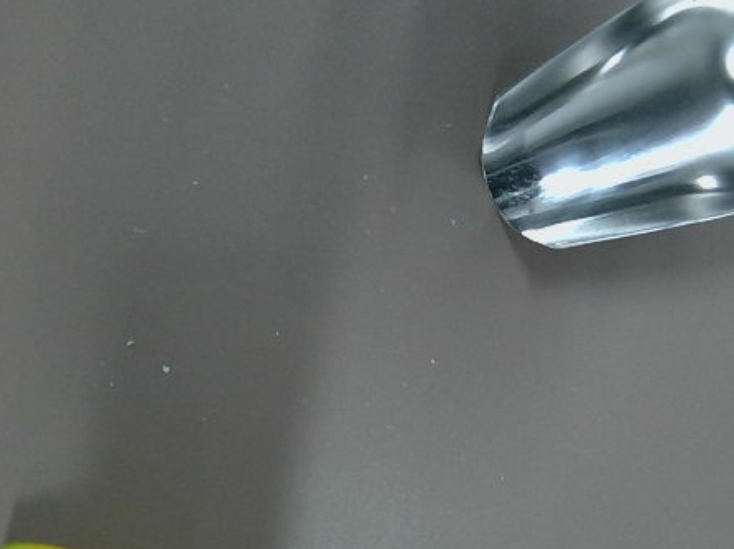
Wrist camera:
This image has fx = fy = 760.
1. What is the direct line distance between the point at (696,416) and the point at (456,145)?
(a) 3.6 centimetres
(b) 16.5 centimetres
(c) 7.7 centimetres
b
2. depth of the point at (696,416)
(a) 71.1 centimetres
(b) 15.7 centimetres
(c) 33.4 centimetres
c
3. distance camera the point at (456,145)
(a) 34.1 centimetres
(b) 50.5 centimetres
a
4. Could you estimate how far the point at (334,515) is from the camera?
(a) 20.7 centimetres
(b) 34.0 centimetres
(c) 55.8 centimetres
b
5. Camera-to-point at (670,263) range?
(a) 23.5 centimetres
(b) 33.6 centimetres
b
